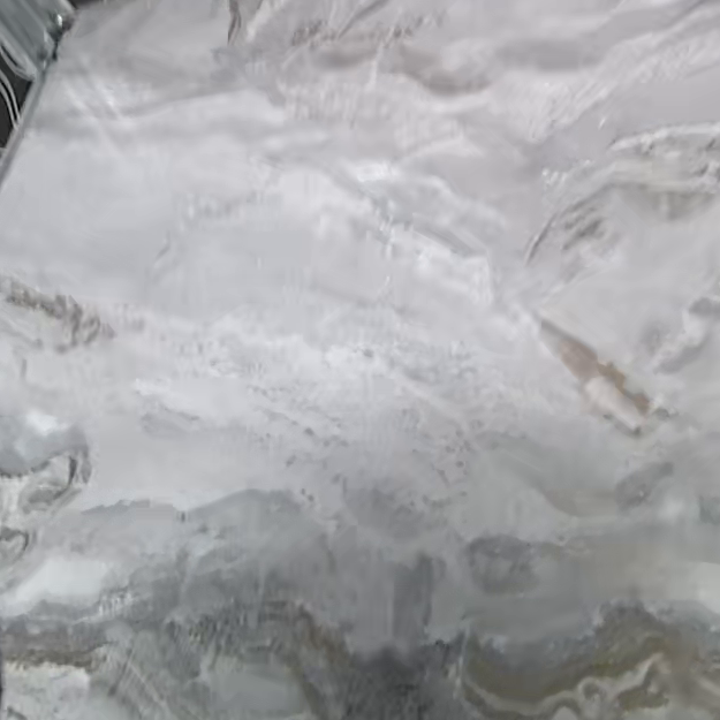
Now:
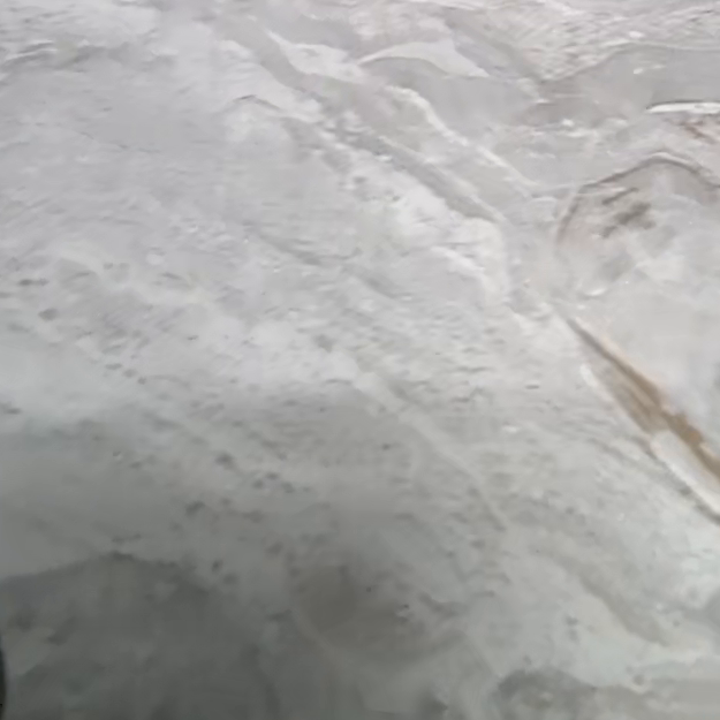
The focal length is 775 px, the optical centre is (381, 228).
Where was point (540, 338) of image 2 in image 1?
[512, 328]
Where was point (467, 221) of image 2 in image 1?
[465, 259]
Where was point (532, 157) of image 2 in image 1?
[516, 204]
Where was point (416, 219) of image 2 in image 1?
[431, 264]
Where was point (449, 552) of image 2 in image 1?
[441, 471]
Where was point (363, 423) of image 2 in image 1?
[391, 400]
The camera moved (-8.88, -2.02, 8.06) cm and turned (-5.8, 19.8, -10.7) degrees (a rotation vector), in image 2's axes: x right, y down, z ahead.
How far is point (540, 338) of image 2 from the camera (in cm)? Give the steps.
In image 1: (512, 328)
Lens distortion: small
Without the rotation = (512, 328) rotated by (5.8, -19.8, 10.7) degrees = (229, 246)
Disparity in x = 229 - 540 = -311 px
Pixels from centre = 229 - 381 = -152 px
Depth = (focal length * move right - pixels from centre * move ahead) / disparity = (775 * (-8.88) - (-152) * 8.06) / (-311) = (-6882 - (-1225.12)) / (-311) = -5656.88 / (-311) = 18.2 cm
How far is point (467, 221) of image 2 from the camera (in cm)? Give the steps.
In image 1: (465, 259)
Lens distortion: small
Without the rotation = (465, 259) rotated by (5.8, -19.8, 10.7) degrees = (195, 170)
Disparity in x = 195 - 467 = -272 px
Pixels from centre = 195 - 381 = -186 px
Depth = (focal length * move right - pixels from centre * move ahead) / disparity = (775 * (-8.88) - (-186) * 8.06) / (-272) = (-6882 - (-1499.16)) / (-272) = -5382.84 / (-272) = 19.8 cm
